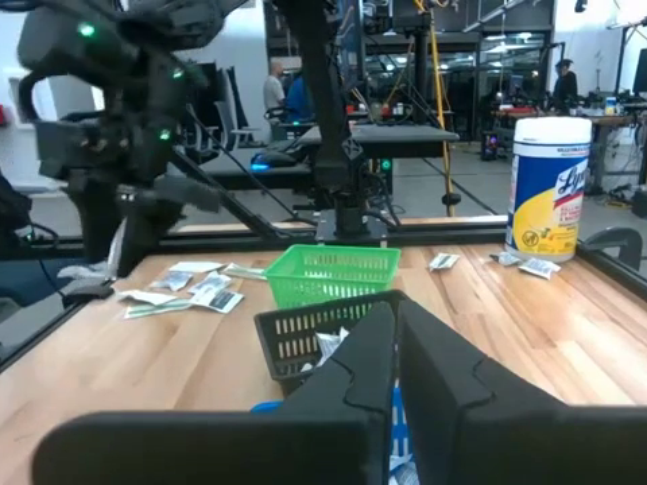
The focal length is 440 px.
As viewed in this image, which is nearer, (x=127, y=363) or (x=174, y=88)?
(x=174, y=88)

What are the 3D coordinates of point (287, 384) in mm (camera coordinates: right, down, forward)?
(-28, 114, 352)

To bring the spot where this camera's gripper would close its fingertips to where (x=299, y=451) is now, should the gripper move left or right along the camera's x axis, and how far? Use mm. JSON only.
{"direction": "left", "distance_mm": 21}

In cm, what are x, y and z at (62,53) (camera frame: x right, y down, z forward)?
(-20.1, -14.7, 35.2)

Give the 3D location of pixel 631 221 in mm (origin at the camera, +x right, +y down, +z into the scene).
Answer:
(2189, -149, 2919)

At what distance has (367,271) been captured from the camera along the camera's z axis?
0.594 meters

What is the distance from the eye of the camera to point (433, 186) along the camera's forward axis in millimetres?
3450

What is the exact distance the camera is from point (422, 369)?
76mm

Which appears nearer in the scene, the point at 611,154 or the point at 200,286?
the point at 200,286

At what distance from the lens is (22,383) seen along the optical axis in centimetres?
43.3

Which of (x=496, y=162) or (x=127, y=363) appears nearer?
(x=127, y=363)

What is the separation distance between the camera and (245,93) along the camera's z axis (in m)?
4.119

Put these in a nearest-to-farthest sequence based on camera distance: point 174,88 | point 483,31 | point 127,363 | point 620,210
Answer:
point 174,88
point 127,363
point 620,210
point 483,31

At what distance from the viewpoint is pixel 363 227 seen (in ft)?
2.549

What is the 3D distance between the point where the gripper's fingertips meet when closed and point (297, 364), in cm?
31.3

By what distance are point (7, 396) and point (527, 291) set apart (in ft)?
1.896

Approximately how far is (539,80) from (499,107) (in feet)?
1.572

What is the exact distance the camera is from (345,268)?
0.603m

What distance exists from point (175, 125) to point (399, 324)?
379mm

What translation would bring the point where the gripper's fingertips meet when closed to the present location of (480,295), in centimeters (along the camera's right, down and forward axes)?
(18.6, 5.0, 44.5)

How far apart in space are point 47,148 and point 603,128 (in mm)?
4154

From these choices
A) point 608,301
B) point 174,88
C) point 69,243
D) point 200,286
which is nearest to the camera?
point 174,88

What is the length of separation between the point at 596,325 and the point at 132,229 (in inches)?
19.30

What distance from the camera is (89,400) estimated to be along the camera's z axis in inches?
15.69

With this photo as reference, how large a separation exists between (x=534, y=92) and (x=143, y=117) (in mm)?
4732

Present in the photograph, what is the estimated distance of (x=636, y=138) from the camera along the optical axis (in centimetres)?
351.3

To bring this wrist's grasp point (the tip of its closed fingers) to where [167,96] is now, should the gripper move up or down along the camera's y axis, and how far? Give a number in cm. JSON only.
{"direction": "up", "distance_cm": 15.3}
